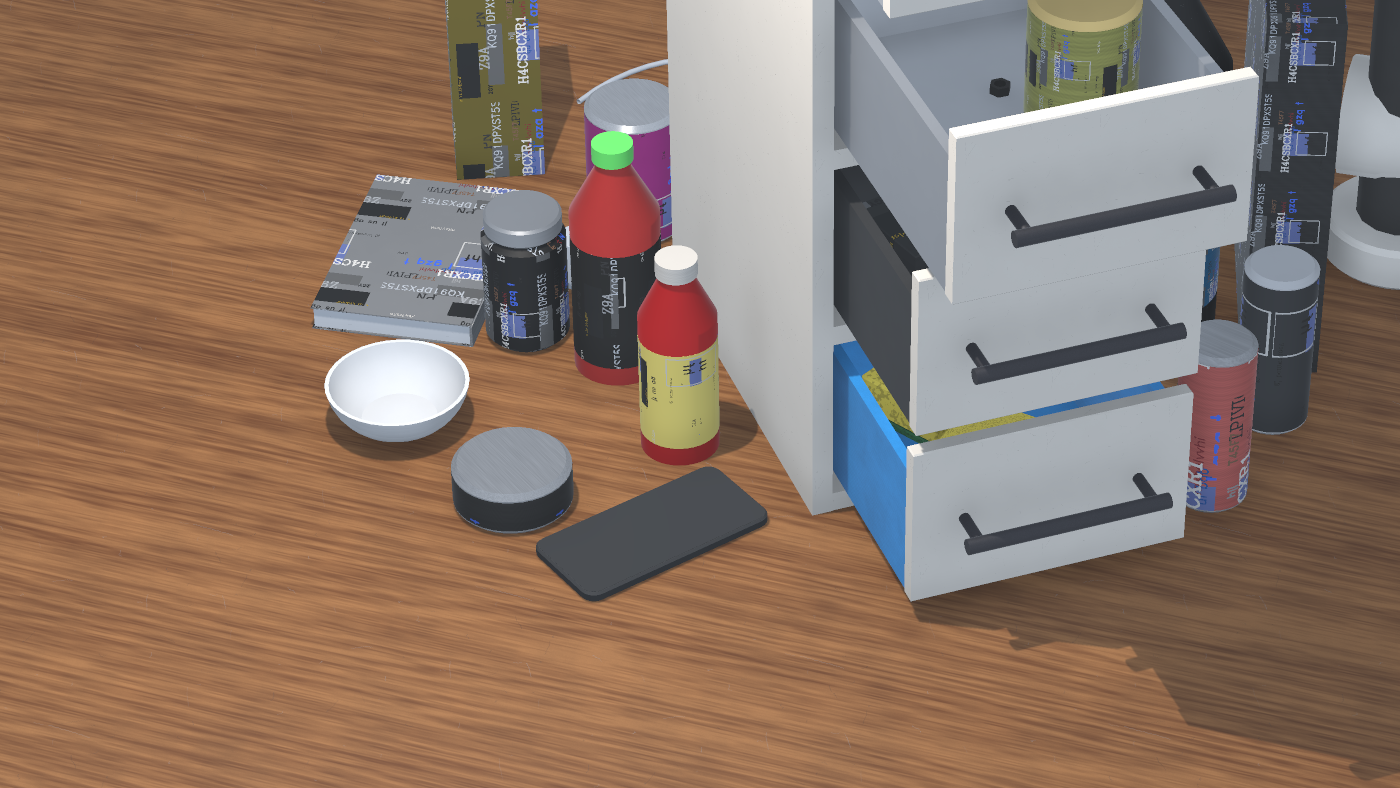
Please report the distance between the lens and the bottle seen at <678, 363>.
2.91 meters
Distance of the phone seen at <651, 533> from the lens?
2.89 meters
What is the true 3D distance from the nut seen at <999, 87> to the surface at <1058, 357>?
0.21 meters
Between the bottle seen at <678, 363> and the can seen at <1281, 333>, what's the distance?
0.42 meters
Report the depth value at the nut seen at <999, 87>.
2.78 meters
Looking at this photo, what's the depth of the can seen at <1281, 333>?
2.93 meters
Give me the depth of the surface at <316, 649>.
2.81 meters
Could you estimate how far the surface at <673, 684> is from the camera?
2.78 meters
